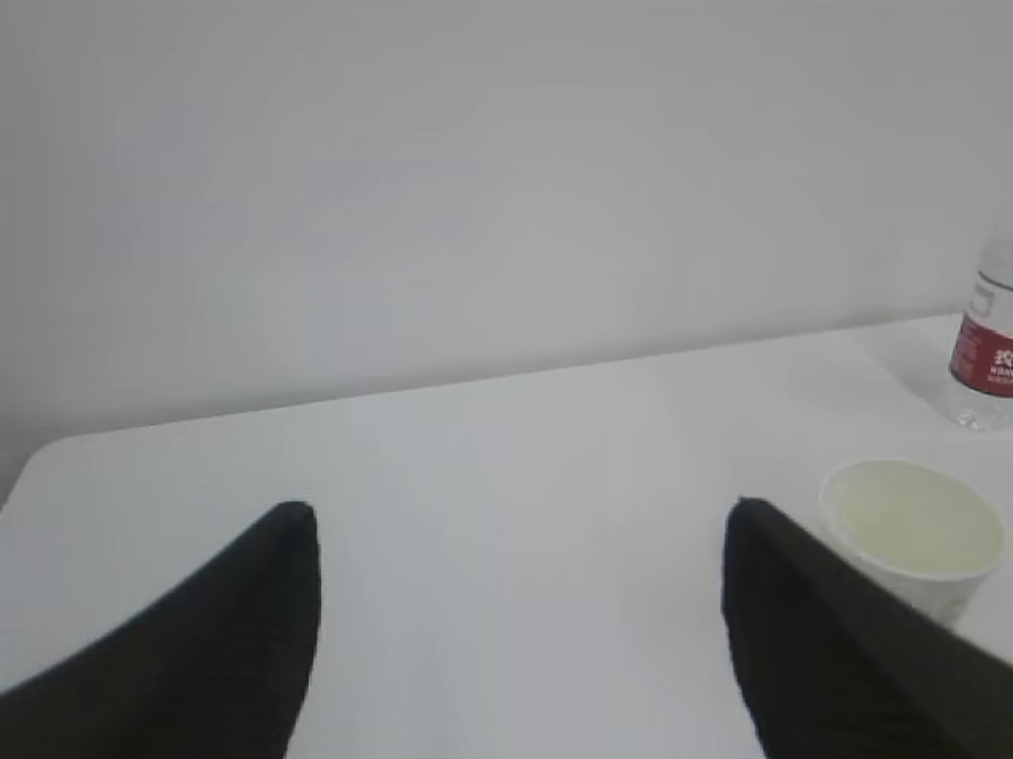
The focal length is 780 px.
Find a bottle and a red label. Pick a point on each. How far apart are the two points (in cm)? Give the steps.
Bottle: at (978, 394), depth ~ 60.3 cm
Red label: at (983, 354), depth ~ 58.9 cm
Difference in the image plane ~ 3.1 cm
Depth difference = 60.3 - 58.9 = 1.4 cm
Total distance = sqrt(difference in the image plane**2 + depth difference**2) = sqrt(3.1**2 + 1.4**2) = 3.4 cm
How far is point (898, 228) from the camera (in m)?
0.733
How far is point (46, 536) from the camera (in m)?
0.564
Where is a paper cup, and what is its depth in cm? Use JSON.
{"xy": [912, 528], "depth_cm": 43.0}
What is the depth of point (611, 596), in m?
0.497
